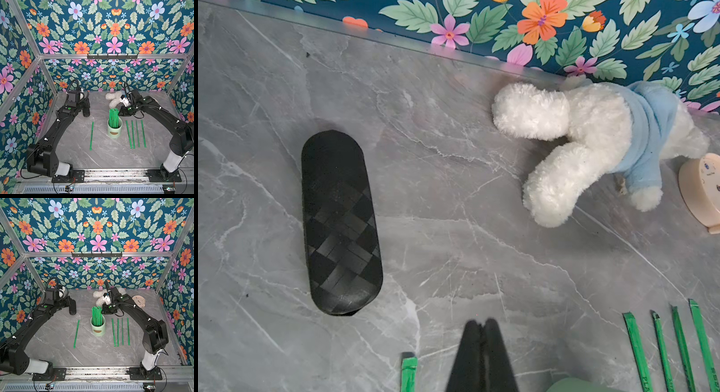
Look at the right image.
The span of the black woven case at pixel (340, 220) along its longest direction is 17 cm.
